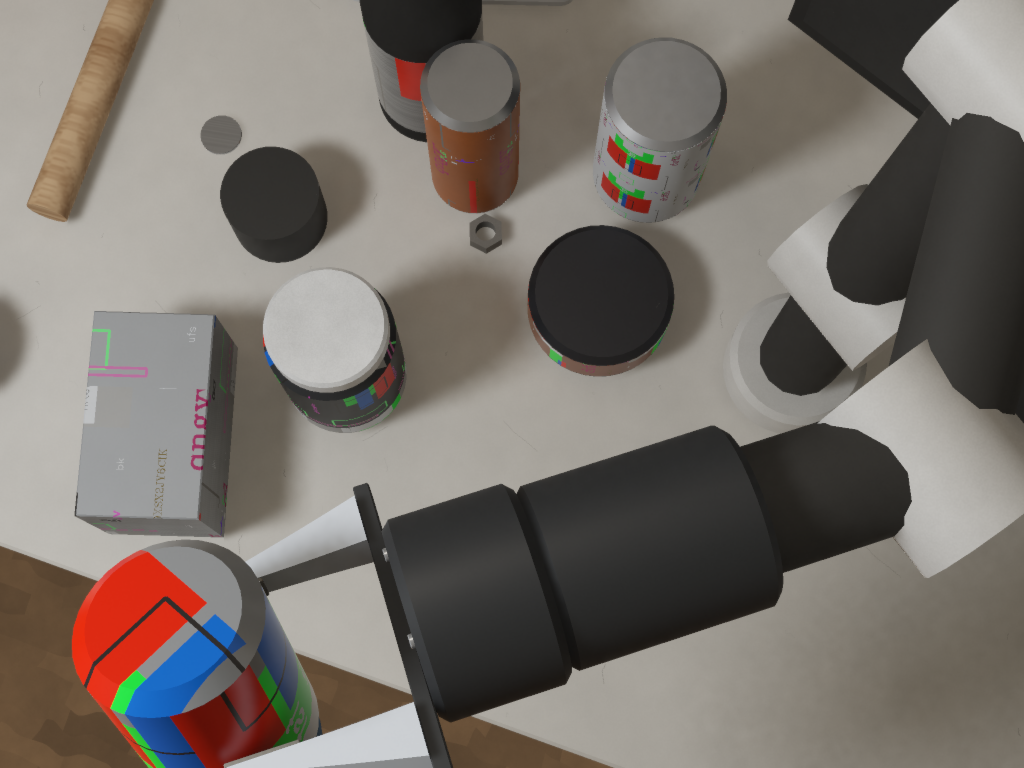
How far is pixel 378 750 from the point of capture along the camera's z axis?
48.2cm

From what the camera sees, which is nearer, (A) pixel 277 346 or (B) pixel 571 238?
(A) pixel 277 346

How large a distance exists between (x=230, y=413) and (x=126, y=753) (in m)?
0.97

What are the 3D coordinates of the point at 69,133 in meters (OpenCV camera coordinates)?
(-0.265, -0.150, 0.902)

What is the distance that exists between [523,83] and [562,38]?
0.128 ft

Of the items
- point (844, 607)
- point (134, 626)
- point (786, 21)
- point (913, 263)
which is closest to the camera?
point (134, 626)

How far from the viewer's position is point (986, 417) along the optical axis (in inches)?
20.04

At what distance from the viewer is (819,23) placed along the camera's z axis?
2.740ft

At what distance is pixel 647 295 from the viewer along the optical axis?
0.87m

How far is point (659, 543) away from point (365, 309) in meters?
0.33

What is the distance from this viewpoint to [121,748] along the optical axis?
171.6 cm

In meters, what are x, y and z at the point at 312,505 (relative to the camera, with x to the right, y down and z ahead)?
(-0.116, 0.071, 0.876)

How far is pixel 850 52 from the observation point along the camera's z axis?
0.84m

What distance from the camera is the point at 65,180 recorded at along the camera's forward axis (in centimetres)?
89.7

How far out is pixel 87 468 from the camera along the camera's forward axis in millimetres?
805

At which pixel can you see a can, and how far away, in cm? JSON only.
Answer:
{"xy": [472, 124], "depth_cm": 78.8}

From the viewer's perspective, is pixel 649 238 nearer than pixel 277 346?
No

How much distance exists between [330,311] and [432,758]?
0.35 m
